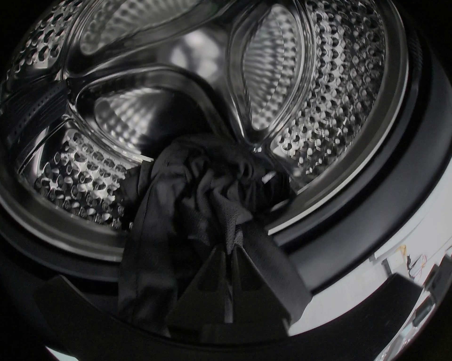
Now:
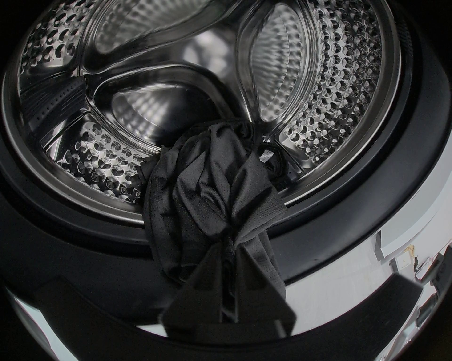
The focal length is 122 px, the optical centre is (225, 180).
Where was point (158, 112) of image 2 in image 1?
[144, 118]
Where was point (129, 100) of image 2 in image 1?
[113, 106]
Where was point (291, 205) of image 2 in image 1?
[284, 229]
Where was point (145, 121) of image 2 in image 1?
[130, 128]
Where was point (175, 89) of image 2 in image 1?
[162, 94]
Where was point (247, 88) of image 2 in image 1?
[238, 93]
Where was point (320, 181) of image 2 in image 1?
[315, 202]
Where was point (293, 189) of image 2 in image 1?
[286, 210]
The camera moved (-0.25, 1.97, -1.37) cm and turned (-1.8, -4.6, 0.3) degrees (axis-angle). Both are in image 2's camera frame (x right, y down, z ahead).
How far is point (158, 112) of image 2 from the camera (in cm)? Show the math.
Same point in image 1: (144, 118)
Lens distortion: too large to triangulate
Estimated depth ≈ 21.9 cm
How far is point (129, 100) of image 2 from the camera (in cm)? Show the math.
Same point in image 1: (113, 106)
Lens distortion: too large to triangulate
Estimated depth ≈ 17.6 cm
